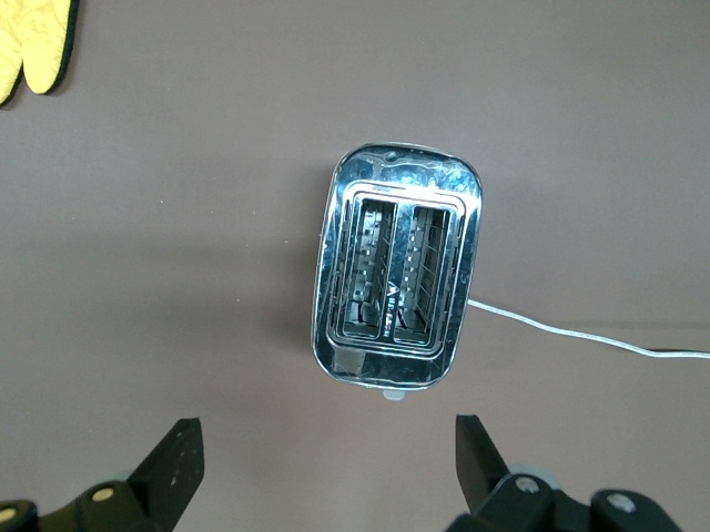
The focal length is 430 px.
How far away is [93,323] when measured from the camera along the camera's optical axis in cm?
62.5

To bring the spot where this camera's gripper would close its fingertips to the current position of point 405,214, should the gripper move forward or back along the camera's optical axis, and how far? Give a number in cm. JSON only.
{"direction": "forward", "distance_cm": 25.7}

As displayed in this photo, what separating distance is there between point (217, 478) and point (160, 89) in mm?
578

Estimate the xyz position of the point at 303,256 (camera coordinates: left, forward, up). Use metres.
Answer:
(0.077, 0.610, 0.016)

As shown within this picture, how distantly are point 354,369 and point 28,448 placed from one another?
574 millimetres

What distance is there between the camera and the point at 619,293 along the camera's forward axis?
24.15 inches

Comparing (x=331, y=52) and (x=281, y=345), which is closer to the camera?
(x=331, y=52)

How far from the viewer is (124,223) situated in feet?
1.979

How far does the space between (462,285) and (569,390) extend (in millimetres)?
336

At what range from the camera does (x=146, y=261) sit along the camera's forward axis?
2.004 feet

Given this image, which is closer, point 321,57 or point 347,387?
point 321,57

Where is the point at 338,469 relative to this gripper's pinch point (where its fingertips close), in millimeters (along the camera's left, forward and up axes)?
(18, 493, -251)

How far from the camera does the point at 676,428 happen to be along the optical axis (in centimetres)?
64.3

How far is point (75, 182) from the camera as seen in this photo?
1.953 ft

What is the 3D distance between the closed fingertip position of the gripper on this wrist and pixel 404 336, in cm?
29.2

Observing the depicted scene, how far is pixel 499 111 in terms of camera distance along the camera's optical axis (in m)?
0.579

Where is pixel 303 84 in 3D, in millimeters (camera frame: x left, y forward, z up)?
(73, 576, 247)

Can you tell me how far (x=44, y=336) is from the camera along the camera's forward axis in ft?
2.062

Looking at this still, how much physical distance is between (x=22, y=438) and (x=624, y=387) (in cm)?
91.5

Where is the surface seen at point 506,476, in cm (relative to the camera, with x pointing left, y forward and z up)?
(-4.0, 11.4, -5.6)

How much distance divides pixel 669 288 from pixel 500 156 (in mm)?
312

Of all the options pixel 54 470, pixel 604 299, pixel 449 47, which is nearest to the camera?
pixel 449 47

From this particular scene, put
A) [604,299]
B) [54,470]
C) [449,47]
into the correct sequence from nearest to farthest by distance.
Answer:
1. [449,47]
2. [604,299]
3. [54,470]

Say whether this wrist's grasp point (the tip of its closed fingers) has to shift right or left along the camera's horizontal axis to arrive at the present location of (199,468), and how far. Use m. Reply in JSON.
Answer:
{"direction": "left", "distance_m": 0.046}

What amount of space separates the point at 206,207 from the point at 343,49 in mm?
284

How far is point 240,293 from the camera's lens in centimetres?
61.8

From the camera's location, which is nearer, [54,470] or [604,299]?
[604,299]
